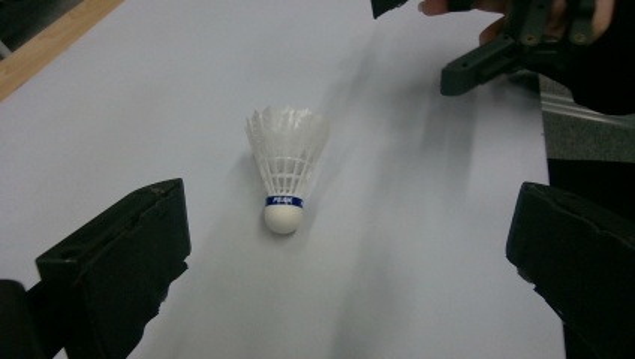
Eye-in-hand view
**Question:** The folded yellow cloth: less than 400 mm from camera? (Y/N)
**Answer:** can't see any folded yellow cloth

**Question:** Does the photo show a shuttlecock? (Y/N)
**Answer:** Y

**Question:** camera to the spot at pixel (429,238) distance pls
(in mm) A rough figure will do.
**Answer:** 224

